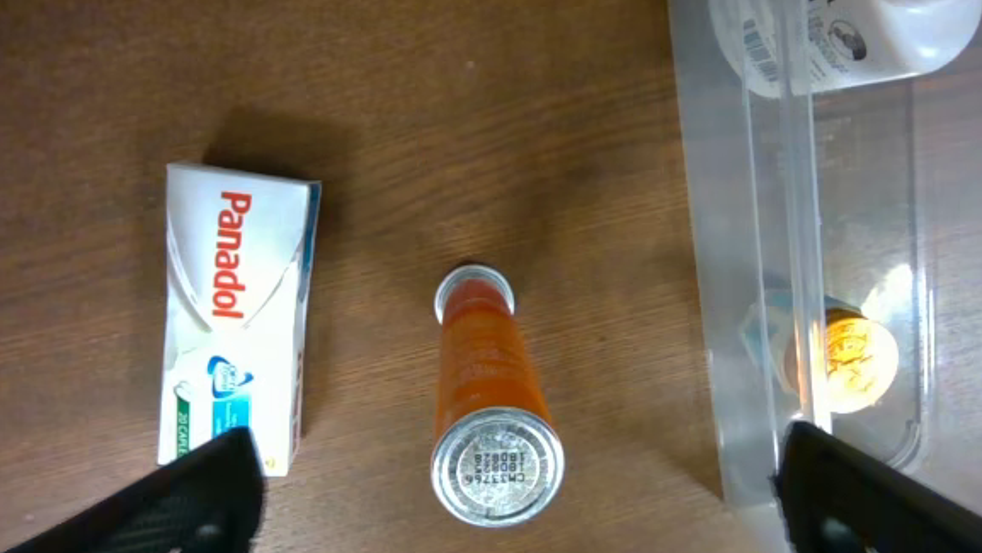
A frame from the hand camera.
In this picture, the white box seen at 242,215 is left of the gripper or right? Format: JSON Answer: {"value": "left"}
Do you need to move left to be aligned with the white bottle seen at 896,2? Format: JSON Answer: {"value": false}
Relative to the hand, does the container seen at 882,198 fall on the left or right? Format: JSON Answer: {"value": "right"}
Would moving the gripper 270 mm in its pointing direction leave it still before the container seen at 882,198? Format: JSON Answer: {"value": false}
Give the along-axis distance from the fingertip plane to the white box seen at 242,215. Give it in millimeters. Format: JSON Answer: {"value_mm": 120}
How far forward is the white bottle seen at 896,2, measured from the fingertips along where the gripper points, in millimeters? Format: JSON Answer: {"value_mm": 88}
